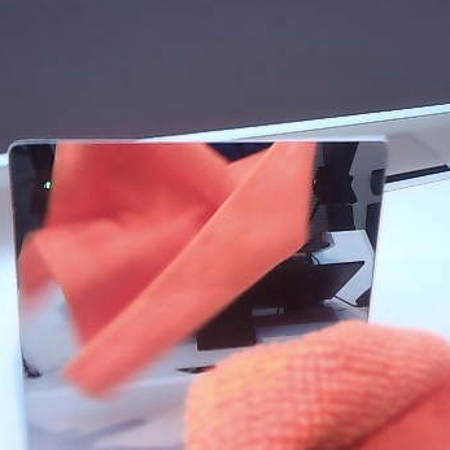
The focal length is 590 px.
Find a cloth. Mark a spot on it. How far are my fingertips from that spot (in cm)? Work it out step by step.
Where the fingertips would meet: pixel (240, 438), depth: about 9.5 cm
Cloth: pixel (158, 232), depth: about 29.4 cm
Ahead = object depth - fingertip depth = 29.4 - 9.5 = 19.9 cm
Right of the fingertips: about -6.0 cm
Down from the fingertips: about -2.3 cm
Distance = sqrt(ahead^2 + right^2 + down^2) = sqrt(19.9^2 + (-6.0)^2 + (-2.3)^2) = 20.9 cm
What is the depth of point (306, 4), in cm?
65.6
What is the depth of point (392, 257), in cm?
61.3
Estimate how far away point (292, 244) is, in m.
0.331
